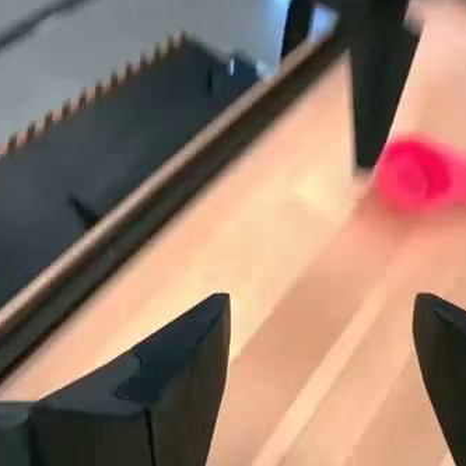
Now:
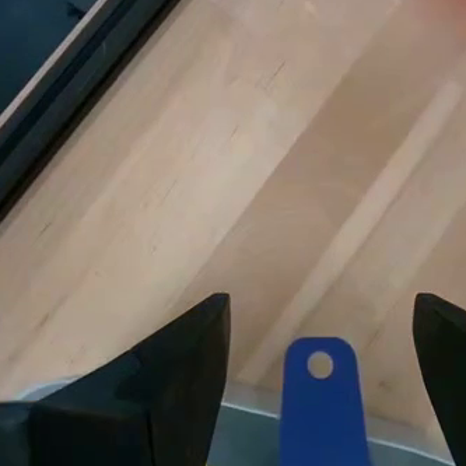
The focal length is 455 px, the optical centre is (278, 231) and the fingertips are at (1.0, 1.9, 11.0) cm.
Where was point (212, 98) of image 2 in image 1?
[190, 293]
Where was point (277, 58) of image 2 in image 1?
[245, 262]
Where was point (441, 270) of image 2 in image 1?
[372, 452]
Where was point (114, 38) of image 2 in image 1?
[118, 246]
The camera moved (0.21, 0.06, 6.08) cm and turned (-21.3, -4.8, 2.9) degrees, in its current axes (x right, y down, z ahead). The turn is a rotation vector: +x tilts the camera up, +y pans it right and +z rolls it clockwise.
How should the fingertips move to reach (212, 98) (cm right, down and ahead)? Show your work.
In image 1: (190, 293)
Lens distortion: small
Corrected for the turn = (190, 293) rotated by (21.3, 4.8, -2.9) degrees = (227, 125)
Parallax in y = 125 - 98 = 27 px
Pixels from centre = 125 - 231 = -106 px
Depth = (focal length * move down - pixels from centre * move ahead) / parallax = (455 * 0.06 - (-106) * 6.08) / 27 = (27.3 - (-644.48)) / 27 = 671.78 / 27 = 24.9 cm
Right of the camera = (x - centre x) * depth / focal length = (212 - 278) * 24.9 / 455 = -3.6 cm
Down from the camera = (y - centre y) * depth / focal length = (98 - 231) * 24.9 / 455 = -7.3 cm
Offset = (right, down, depth) - fingertips = (-3.6, -7.3, 24.9) - (1.0, 1.9, 11.0) = (-4.6, -9.2, 13.9) cm
Between the fingers? no
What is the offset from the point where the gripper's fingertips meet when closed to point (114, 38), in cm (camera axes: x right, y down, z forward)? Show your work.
In image 1: (118, 246)
Lens distortion: small
Corrected for the turn = (118, 246) rotated by (21.3, 4.8, -2.9) degrees = (149, 80)
Parallax in y = 80 - 38 = 42 px
Pixels from centre = 80 - 231 = -151 px
Depth = (focal length * move down - pixels from centre * move ahead) / parallax = (455 * 0.06 - (-151) * 6.08) / 42 = (27.3 - (-918.08)) / 42 = 945.38 / 42 = 22.5 cm
Right of the camera = (x - centre x) * depth / focal length = (114 - 278) * 22.5 / 455 = -8.1 cm
Down from the camera = (y - centre y) * depth / focal length = (38 - 231) * 22.5 / 455 = -9.5 cm
Offset = (right, down, depth) - fingertips = (-8.1, -9.5, 22.5) - (1.0, 1.9, 11.0) = (-9.1, -11.4, 11.5) cm
Between the fingers? no
